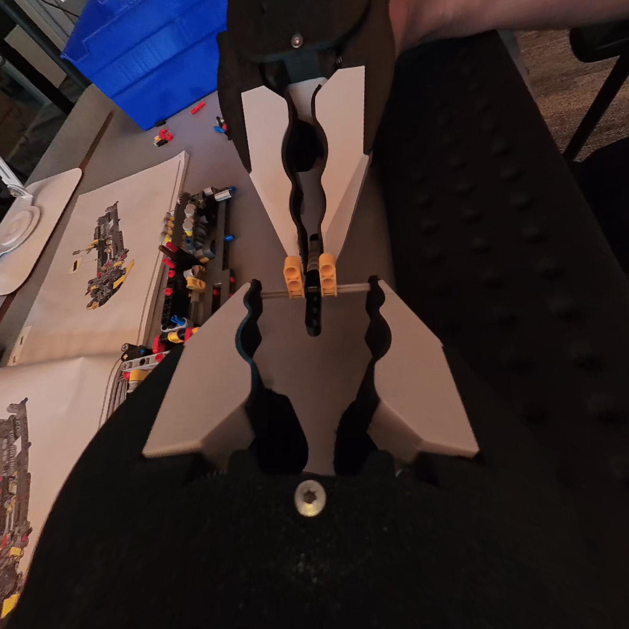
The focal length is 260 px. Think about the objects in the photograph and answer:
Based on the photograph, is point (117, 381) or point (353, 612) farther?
point (117, 381)

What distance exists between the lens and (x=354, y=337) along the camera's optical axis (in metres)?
0.176

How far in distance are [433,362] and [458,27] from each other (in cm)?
25.8

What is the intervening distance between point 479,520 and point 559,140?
4.468 feet

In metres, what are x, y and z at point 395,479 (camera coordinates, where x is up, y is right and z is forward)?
(-0.033, 0.016, 0.053)

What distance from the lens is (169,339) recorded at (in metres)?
0.194

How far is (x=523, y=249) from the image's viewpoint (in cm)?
13.6

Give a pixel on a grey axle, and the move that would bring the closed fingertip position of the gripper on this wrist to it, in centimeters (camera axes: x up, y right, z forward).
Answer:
(275,293), offset (-0.4, -2.0, -1.7)

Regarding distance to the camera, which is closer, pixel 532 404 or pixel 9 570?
pixel 532 404

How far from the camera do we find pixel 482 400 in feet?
0.241

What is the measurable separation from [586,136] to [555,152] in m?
0.742

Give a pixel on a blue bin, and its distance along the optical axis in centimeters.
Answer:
(146, 57), 32.5 centimeters

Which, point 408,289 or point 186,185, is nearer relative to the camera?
point 408,289

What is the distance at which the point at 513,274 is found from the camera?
134 mm

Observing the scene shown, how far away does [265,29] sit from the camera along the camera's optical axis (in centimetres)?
13.1

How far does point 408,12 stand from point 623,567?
0.945ft

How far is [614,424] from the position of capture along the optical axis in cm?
10.1

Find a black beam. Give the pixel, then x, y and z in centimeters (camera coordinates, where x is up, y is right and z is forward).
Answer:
[313,308], at (0.3, -0.1, 13.5)

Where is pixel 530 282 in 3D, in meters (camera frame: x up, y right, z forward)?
(0.016, 0.106, 0.130)

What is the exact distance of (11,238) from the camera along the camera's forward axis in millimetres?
387
